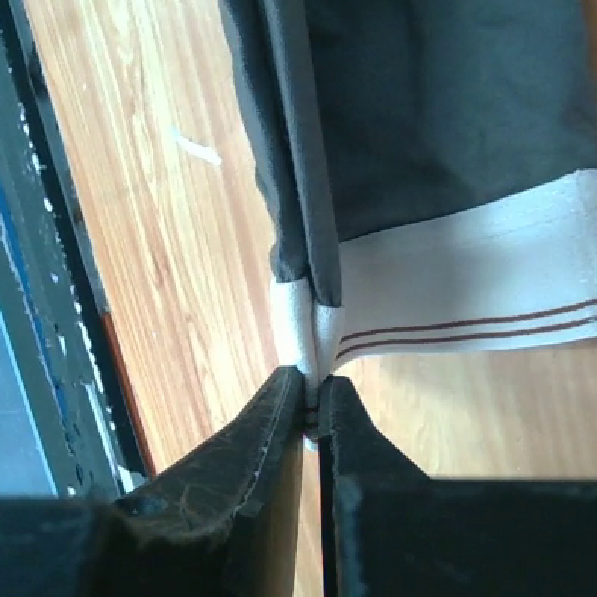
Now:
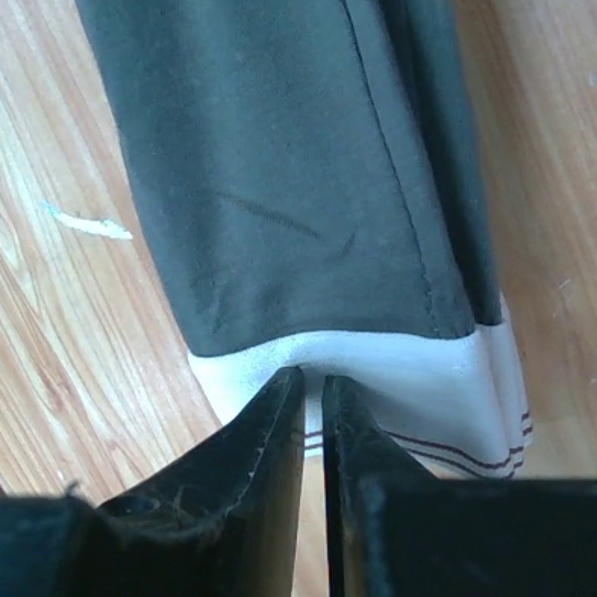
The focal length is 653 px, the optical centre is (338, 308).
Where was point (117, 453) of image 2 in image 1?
[190, 324]
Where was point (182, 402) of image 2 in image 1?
[236, 292]
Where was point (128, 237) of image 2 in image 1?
[218, 162]
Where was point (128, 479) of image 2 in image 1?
[195, 346]
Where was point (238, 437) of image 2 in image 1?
on the gripper
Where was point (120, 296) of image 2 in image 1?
[208, 205]
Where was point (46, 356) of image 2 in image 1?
[157, 243]
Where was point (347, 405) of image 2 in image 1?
on the gripper
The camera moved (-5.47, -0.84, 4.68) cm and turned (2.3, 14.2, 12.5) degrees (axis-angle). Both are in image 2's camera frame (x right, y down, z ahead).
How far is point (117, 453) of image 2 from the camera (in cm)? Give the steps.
Same point in image 1: (190, 324)
Lens distortion: small
With the camera's turn undone = (190, 324) rotated by (-2.3, -14.2, -12.5) degrees = (17, 406)
Shift in x = 17 - 117 = -100 px
Pixels from centre = 17 - 338 = -321 px
Depth = (focal length * move right - pixels from centre * move ahead) / shift = (653 * (-5.47) - (-321) * 4.68) / (-100) = (-3571.91 - (-1502.28)) / (-100) = -2069.63 / (-100) = 20.7 cm
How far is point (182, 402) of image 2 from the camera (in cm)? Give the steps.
Same point in image 1: (236, 292)
Lens distortion: small
With the camera's turn undone = (236, 292) rotated by (-2.3, -14.2, -12.5) degrees = (63, 361)
Shift in x = 63 - 182 = -119 px
Pixels from centre = 63 - 338 = -275 px
Depth = (focal length * move right - pixels from centre * move ahead) / shift = (653 * (-5.47) - (-275) * 4.68) / (-119) = (-3571.91 - (-1287)) / (-119) = -2284.91 / (-119) = 19.2 cm
